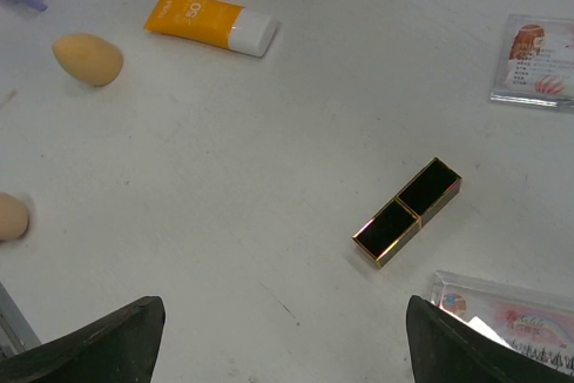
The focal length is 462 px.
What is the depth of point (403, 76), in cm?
33.1
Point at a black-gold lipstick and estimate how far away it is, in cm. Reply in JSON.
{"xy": [408, 210], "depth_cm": 28.4}
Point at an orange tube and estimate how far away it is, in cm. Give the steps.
Location: (210, 19)
Endpoints: (207, 43), (218, 0)
Size in pixels = sqrt((218 - 207)**2 + (43 - 0)**2) = 44 px
Physical size ~ 3.5 cm
Depth = focal length * physical size / size in pixels = 462 * 3.5 / 44 = 36.8 cm
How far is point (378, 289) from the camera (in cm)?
29.9
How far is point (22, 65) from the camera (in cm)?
43.4
